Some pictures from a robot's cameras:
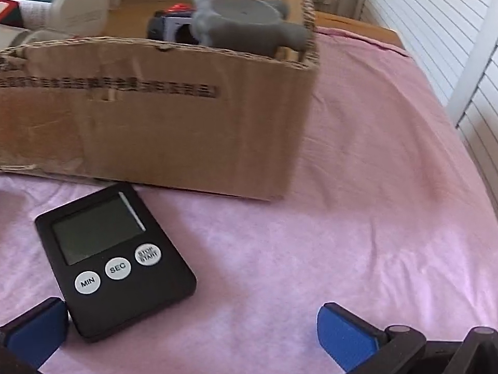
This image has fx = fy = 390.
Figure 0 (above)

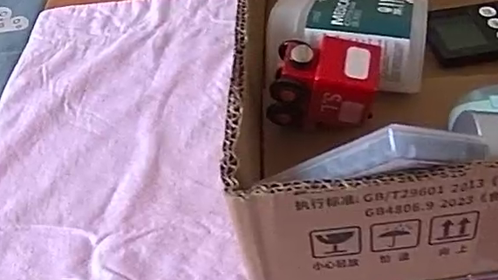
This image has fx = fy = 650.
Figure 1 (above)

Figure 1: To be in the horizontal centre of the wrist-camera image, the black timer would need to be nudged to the left.
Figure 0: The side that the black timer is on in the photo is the left.
